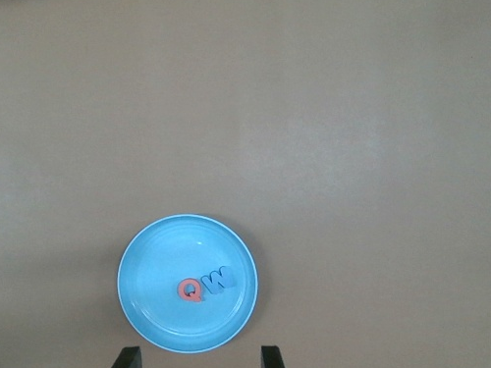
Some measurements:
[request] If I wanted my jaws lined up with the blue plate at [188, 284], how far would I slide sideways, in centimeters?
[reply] left 4.0 centimeters
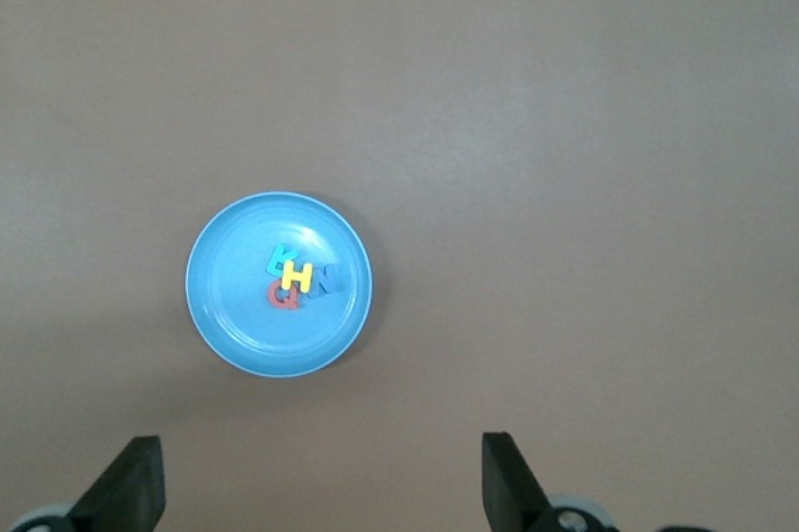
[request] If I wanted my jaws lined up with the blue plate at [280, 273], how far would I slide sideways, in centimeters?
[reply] left 7.1 centimeters
